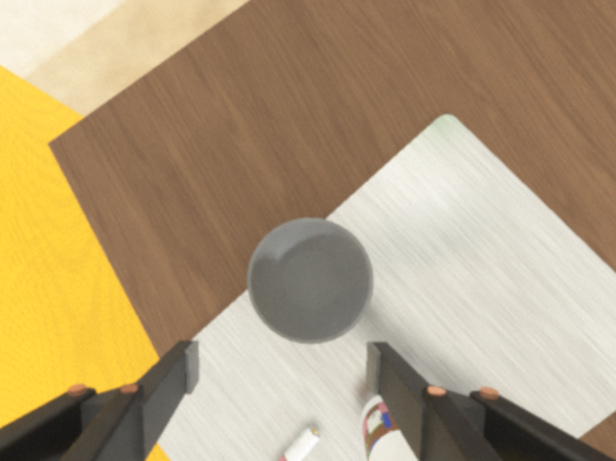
The camera is separated from point column 471, row 123 by 0.31m.
The camera is separated from the bowl seen at column 310, row 280 by 0.30m.
The camera is separated from the battery seen at column 296, row 453 by 0.27m.
The camera is separated from point column 323, row 460 by 0.28m.
The camera is separated from point column 510, row 75 by 0.31m.
The camera is separated from point column 363, row 134 by 0.32m.
Point column 315, row 229 lies at roughly 0.28m from the camera.
Point column 36, row 445 has a depth from the camera of 0.07m.
